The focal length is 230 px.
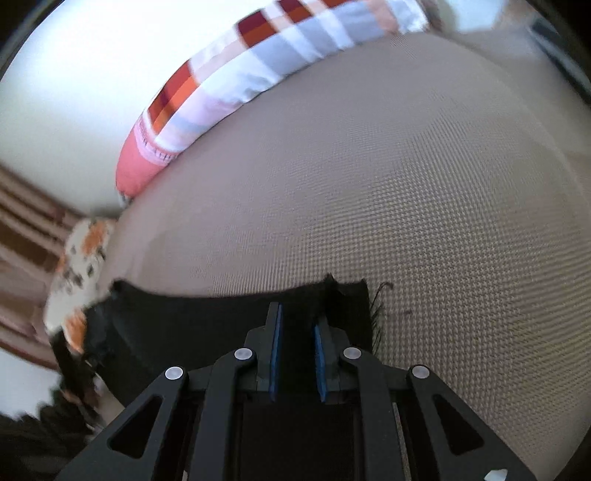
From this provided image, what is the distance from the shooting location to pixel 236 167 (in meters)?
0.270

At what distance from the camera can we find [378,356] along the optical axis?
10.8 cm

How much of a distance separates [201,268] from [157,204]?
1.023 feet

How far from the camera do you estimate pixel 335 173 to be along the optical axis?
173mm

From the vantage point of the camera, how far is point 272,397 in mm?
67

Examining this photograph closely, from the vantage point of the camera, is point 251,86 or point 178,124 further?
point 178,124

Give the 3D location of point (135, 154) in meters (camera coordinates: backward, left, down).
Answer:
(-0.461, 0.428, -0.261)

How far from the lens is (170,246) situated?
29.9 centimetres

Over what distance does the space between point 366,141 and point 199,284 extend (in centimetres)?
21.0

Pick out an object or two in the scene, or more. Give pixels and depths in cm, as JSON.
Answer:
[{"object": "pants", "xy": [347, 300], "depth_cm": 12.8}]

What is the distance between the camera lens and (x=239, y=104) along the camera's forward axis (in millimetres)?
353

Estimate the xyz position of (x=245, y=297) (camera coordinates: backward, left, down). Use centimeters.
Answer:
(-17.8, 4.0, 3.7)

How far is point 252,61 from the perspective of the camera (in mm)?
261

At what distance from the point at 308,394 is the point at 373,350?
45 mm

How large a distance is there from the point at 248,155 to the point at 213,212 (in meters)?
0.084

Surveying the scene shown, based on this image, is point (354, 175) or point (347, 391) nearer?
point (347, 391)

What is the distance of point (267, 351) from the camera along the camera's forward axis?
0.085m

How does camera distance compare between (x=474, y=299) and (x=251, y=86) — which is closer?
(x=474, y=299)
